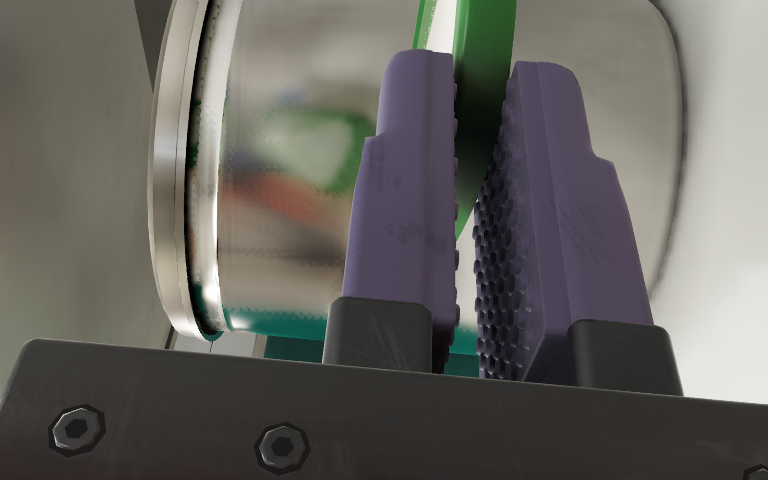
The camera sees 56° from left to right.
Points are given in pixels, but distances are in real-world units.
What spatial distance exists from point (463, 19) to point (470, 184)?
0.101 ft

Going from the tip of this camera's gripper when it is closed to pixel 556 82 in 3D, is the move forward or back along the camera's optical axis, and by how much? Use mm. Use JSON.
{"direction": "back", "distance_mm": 19}

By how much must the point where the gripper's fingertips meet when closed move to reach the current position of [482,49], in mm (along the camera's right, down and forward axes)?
(1, -13, -14)

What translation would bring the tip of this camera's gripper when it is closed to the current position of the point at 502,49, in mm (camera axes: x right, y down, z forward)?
(5, -13, -14)

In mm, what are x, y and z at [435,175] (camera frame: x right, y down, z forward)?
(7, -9, 96)

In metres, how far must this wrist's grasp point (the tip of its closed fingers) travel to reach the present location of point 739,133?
0.207

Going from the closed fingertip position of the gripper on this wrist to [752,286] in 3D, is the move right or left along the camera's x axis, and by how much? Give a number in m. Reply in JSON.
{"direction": "right", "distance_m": 0.123}

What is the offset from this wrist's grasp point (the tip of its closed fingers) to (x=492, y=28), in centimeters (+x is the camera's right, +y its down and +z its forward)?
(0.3, -1.6, -1.4)

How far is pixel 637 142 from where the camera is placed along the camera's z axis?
0.340 meters

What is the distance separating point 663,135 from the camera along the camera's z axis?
0.340m

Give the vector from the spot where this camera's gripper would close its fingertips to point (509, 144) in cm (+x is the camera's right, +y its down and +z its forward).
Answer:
(0.5, 0.3, -2.0)

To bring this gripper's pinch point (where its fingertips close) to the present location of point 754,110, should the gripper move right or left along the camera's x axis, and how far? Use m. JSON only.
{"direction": "right", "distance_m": 0.130}

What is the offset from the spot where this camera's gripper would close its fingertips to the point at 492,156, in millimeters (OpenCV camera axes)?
(5, 3, -2)

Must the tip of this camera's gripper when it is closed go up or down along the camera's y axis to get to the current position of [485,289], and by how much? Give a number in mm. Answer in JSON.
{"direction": "down", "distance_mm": 26}

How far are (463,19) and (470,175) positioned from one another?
0.028 meters

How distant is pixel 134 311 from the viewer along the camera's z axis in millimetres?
808

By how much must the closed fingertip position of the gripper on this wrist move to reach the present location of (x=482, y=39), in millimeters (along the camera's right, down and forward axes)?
(1, -15, -14)

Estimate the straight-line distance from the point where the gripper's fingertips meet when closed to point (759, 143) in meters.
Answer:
0.194

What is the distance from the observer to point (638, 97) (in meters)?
0.344

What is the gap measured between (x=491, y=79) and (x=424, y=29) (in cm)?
12.6
